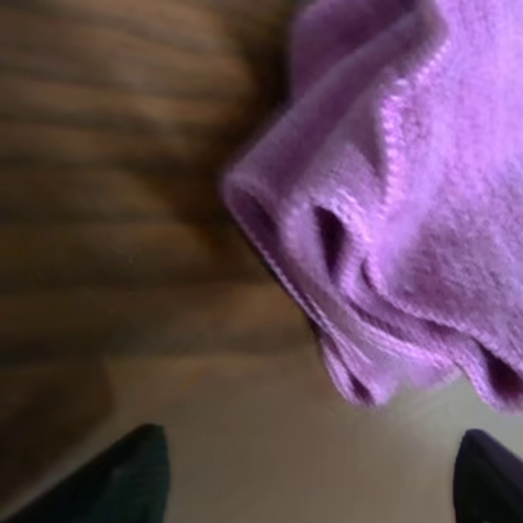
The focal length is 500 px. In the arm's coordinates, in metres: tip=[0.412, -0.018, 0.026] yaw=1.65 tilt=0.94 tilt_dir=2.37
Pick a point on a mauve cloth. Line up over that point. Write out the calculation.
Mauve cloth: at (398, 191)
Spot straight below the gripper: (195, 424)
Gap right in the picture ≈ 0.023 m
Gap up in the picture ≈ 0.054 m
Picture right, in the arm's axes = (cos(yaw), sin(yaw)) = (cos(1.65), sin(1.65)) = (-0.079, 0.997)
Picture up, in the arm's axes = (-sin(yaw), cos(yaw)) = (-0.997, -0.079)
Move = gap right × picture right + gap up × picture up = 0.023 × (-0.079, 0.997) + 0.054 × (-0.997, -0.079) = (-0.056, 0.019) m
New position = tip + move = (0.412, -0.018) + (-0.056, 0.019) = (0.356, 0.001) m
Distance to move = √((-0.056)² + 0.019²) = 0.059 m
Lined up before the move (within 0.02 m)? 0.059 ≥ 0.02, so no
